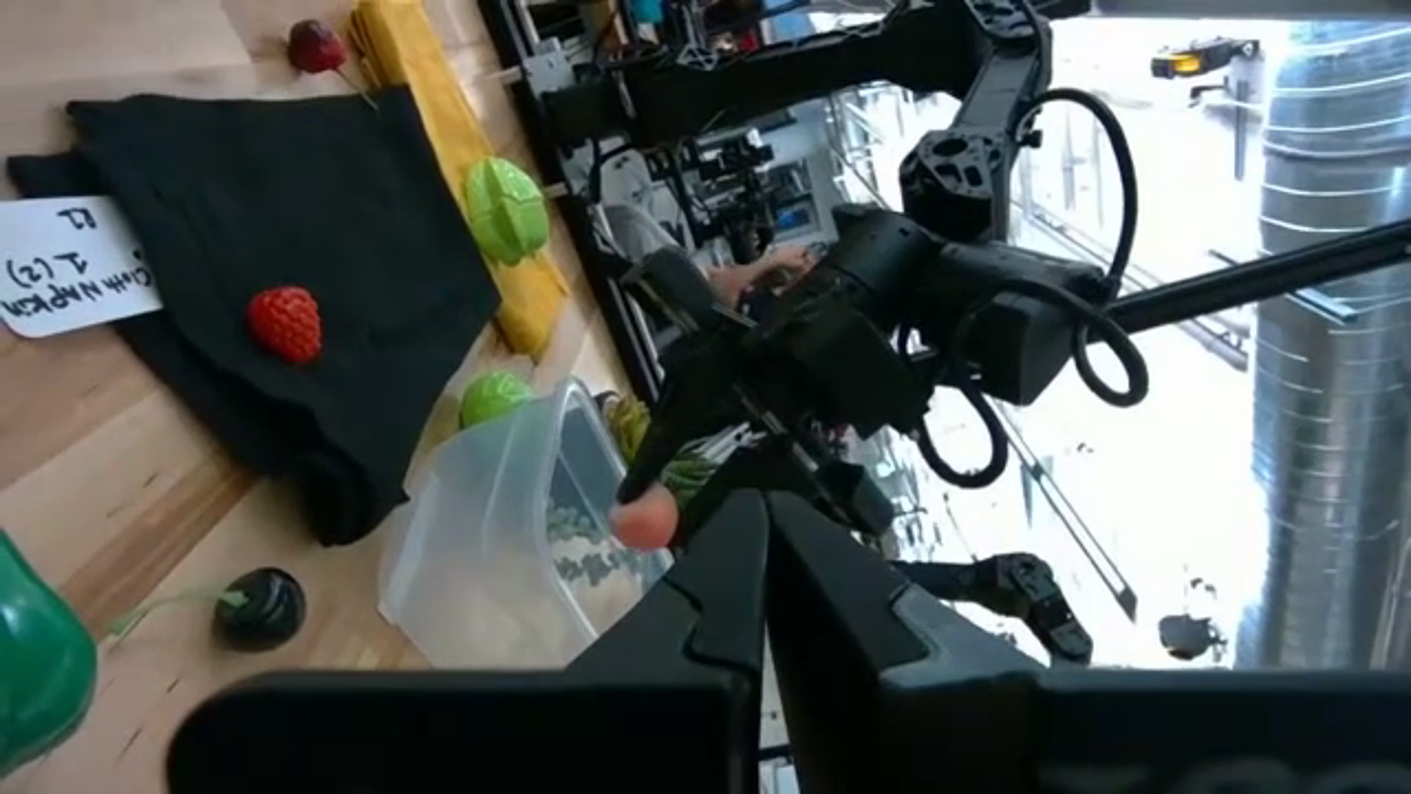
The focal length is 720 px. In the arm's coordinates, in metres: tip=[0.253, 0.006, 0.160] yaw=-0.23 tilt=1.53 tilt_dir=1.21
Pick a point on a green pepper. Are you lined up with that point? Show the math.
Green pepper: pixel (47, 642)
Spot straight below the gripper: (20, 714)
Offset right in the image ≈ -0.008 m (as if seen from straight overhead; perspective puts the point's pixel right of the landing spot)
Offset up in the image ≈ 0.011 m
Image right, in the arm's axes = (cos(yaw), sin(yaw)) = (cos(-0.23), sin(-0.23)) = (0.974, -0.228)
Image up, in the arm's axes = (-sin(yaw), cos(yaw)) = (0.228, 0.974)
Move = offset right × image right + offset up × image up = -0.008 × (0.974, -0.228) + 0.011 × (0.228, 0.974) = (-0.005, 0.013) m
Target = tip + move = (0.253, 0.006) + (-0.005, 0.013) = (0.248, 0.019) m
Length of the move = √((-0.005)² + 0.013²) = 0.014 m
Lined up (within 0.02 m)? 0.014 < 0.02, so yes
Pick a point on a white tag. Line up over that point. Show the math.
White tag: pixel (76, 276)
Spot straight below the gripper: (20, 714)
Offset right in the image ≈ -0.063 m (as if seen from straight overhead; perspective puts the point's pixel right of the landing spot)
Offset up in the image ≈ 0.104 m
Image right, in the arm's axes = (cos(yaw), sin(yaw)) = (cos(-0.23), sin(-0.23)) = (0.974, -0.228)
Image up, in the arm's axes = (-sin(yaw), cos(yaw)) = (0.228, 0.974)
Move = offset right × image right + offset up × image up = -0.063 × (0.974, -0.228) + 0.104 × (0.228, 0.974) = (-0.038, 0.116) m
Target = tip + move = (0.253, 0.006) + (-0.038, 0.116) = (0.215, 0.122) m
Length of the move = √((-0.038)² + 0.116²) = 0.122 m
Lined up before the move (within 0.02 m)? 0.122 ≥ 0.02, so no
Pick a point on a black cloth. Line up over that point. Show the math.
Black cloth: pixel (281, 195)
Spot straight below the gripper: (20, 714)
Offset right in the image ≈ -0.064 m (as if seen from straight overhead; perspective puts the point's pixel right of the landing spot)
Offset up in the image ≈ 0.208 m
Image right, in the arm's axes = (cos(yaw), sin(yaw)) = (cos(-0.23), sin(-0.23)) = (0.974, -0.228)
Image up, in the arm's axes = (-sin(yaw), cos(yaw)) = (0.228, 0.974)
Move = offset right × image right + offset up × image up = -0.064 × (0.974, -0.228) + 0.208 × (0.228, 0.974) = (-0.015, 0.217) m
Target = tip + move = (0.253, 0.006) + (-0.015, 0.217) = (0.238, 0.223) m
Length of the move = √((-0.015)² + 0.217²) = 0.218 m
Lined up before the move (within 0.02 m)? 0.218 ≥ 0.02, so no
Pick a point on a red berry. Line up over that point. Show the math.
Red berry: pixel (281, 312)
Spot straight below the gripper: (20, 714)
Offset right in the image ≈ -0.029 m (as if seen from straight overhead; perspective puts the point's pixel right of the landing spot)
Offset up in the image ≈ 0.153 m
Image right, in the arm's axes = (cos(yaw), sin(yaw)) = (cos(-0.23), sin(-0.23)) = (0.974, -0.228)
Image up, in the arm's axes = (-sin(yaw), cos(yaw)) = (0.228, 0.974)
Move = offset right × image right + offset up × image up = -0.029 × (0.974, -0.228) + 0.153 × (0.228, 0.974) = (0.007, 0.156) m
Target = tip + move = (0.253, 0.006) + (0.007, 0.156) = (0.260, 0.162) m
Length of the move = √(0.007² + 0.156²) = 0.156 m
Lined up before the move (within 0.02 m)? 0.156 ≥ 0.02, so no
